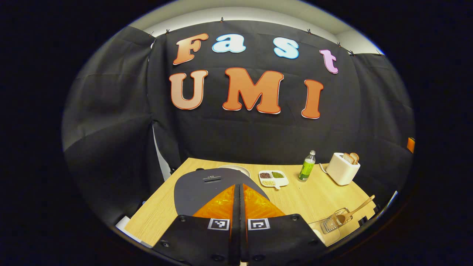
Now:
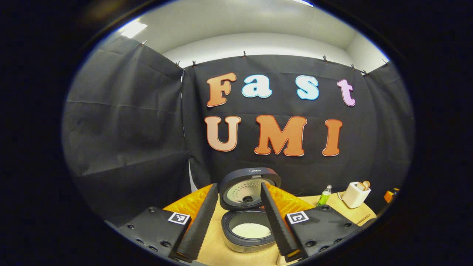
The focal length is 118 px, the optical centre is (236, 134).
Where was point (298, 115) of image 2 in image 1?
[274, 70]
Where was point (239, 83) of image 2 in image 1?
[211, 41]
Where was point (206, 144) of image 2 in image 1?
[170, 105]
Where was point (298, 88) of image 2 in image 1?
[276, 47]
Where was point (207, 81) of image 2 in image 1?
[177, 43]
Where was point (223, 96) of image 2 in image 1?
[191, 53]
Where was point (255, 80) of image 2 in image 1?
[228, 38]
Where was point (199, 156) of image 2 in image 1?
[164, 120]
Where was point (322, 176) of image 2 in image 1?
[302, 142]
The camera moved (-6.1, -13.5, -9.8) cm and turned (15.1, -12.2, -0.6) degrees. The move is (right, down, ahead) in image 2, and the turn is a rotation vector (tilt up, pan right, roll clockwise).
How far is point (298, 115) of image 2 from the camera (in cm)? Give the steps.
In image 1: (274, 70)
Lens distortion: too large to triangulate
Estimated depth: about 77.5 cm
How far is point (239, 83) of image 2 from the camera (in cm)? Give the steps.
In image 1: (211, 41)
Lens distortion: too large to triangulate
Estimated depth: about 91.3 cm
